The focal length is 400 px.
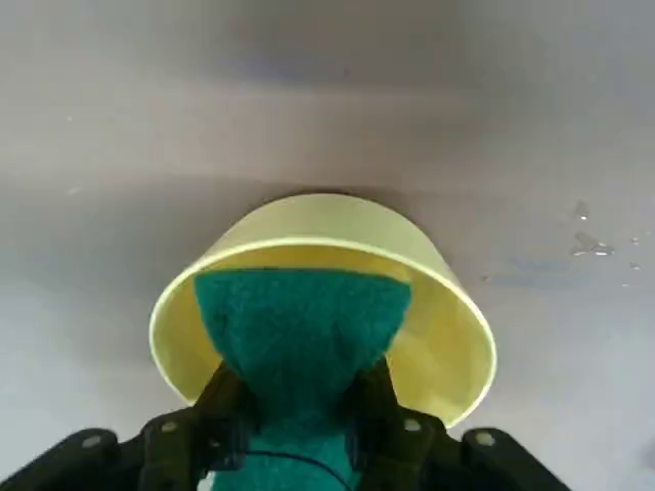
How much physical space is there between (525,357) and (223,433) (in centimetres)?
15.5

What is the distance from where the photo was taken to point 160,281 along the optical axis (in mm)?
177

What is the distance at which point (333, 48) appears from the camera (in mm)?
114

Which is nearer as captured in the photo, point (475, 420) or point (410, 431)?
point (410, 431)

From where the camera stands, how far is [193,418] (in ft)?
0.340

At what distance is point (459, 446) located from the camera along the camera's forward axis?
0.099 metres

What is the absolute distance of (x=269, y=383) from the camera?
0.395 feet

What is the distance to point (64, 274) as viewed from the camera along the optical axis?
17.7 cm

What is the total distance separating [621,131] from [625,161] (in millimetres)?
12

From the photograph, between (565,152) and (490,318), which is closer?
(565,152)

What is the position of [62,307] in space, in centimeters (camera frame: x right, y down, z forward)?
(-13.0, 2.8, 19.0)

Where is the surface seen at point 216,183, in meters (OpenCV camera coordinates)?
(-0.041, -0.024, 0.144)

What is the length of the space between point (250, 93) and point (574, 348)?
18.5 cm

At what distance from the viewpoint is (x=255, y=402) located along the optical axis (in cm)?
12.3

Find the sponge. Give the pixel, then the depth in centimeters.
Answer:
(302, 332), 11.8 centimeters

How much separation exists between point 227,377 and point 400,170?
0.291 ft

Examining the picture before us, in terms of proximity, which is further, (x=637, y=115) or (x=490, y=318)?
(x=490, y=318)

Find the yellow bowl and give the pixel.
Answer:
(442, 325)

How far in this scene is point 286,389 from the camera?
0.121 metres
